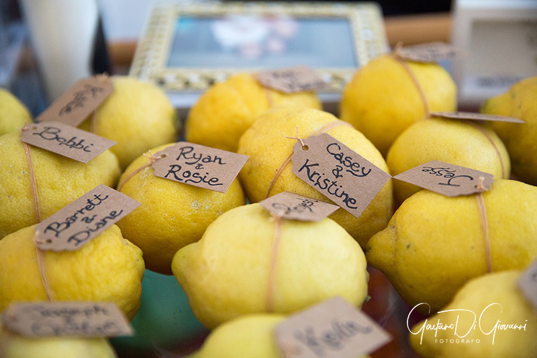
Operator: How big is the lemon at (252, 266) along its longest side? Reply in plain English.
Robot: Approximately 95 mm.
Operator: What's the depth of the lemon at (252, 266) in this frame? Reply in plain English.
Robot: Roughly 309 mm.
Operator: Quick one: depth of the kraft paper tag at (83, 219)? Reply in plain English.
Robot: Its depth is about 335 mm.
